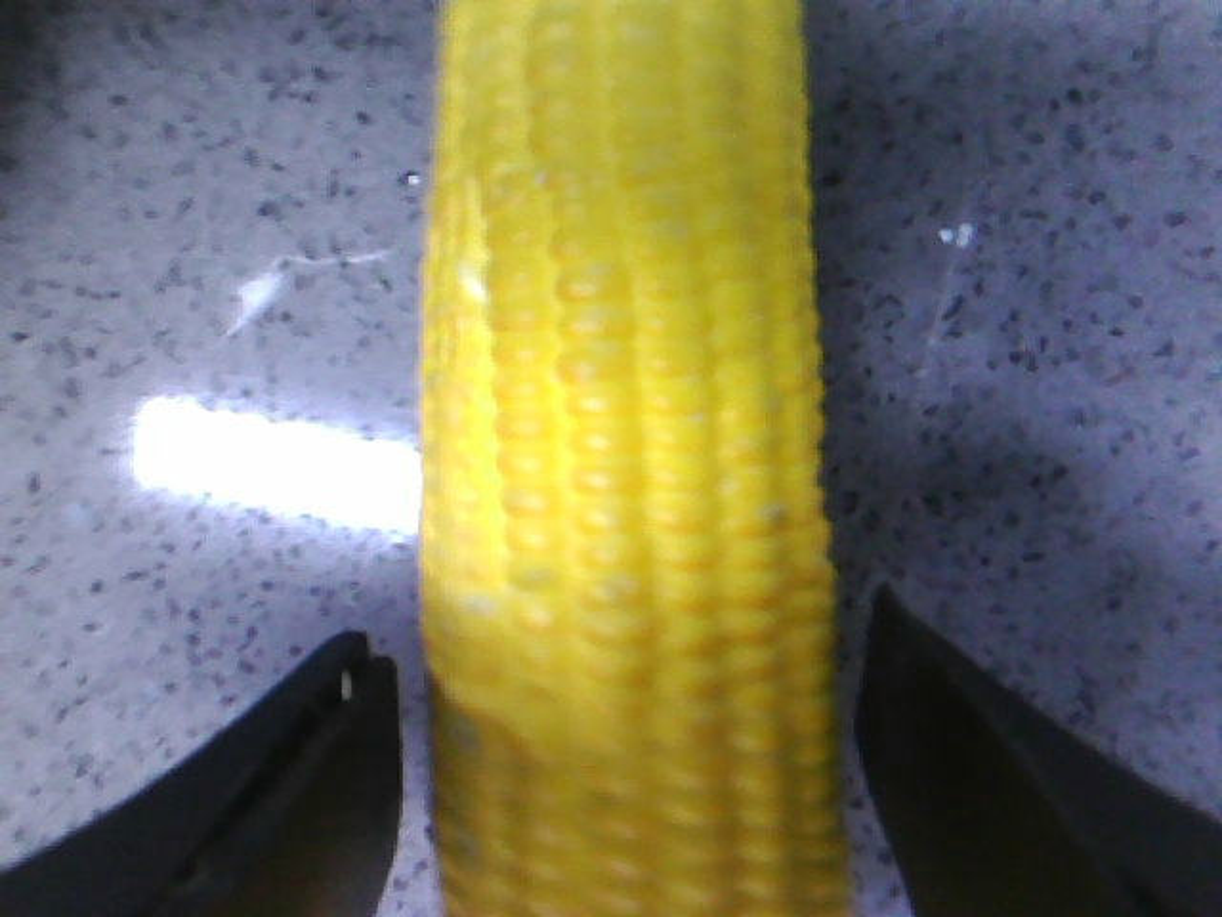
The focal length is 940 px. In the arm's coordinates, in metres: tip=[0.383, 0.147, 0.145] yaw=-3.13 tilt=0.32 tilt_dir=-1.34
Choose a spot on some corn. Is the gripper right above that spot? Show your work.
Corn: pixel (625, 574)
Going straight down, the gripper lands at: (628, 694)
Gap right in the image ~ 0.001 m
Gap up in the image ~ 0.020 m
Image right, in the arm's axes = (cos(yaw), sin(yaw)) = (cos(-3.13), sin(-3.13)) = (-1.000, -0.012)
Image up, in the arm's axes = (-sin(yaw), cos(yaw)) = (0.012, -1.000)
Move = gap right * image right + gap up * image up = 0.001 * (-1.000, -0.012) + 0.020 * (0.012, -1.000) = (-0.001, -0.020) m
New position = tip + move = (0.383, 0.147) + (-0.001, -0.020) = (0.382, 0.127) m
Length of the move = sqrt((-0.001)**2 + (-0.020)**2) = 0.02002 m
Lined up (within 0.02 m)? 0.02002 >= 0.02, so no
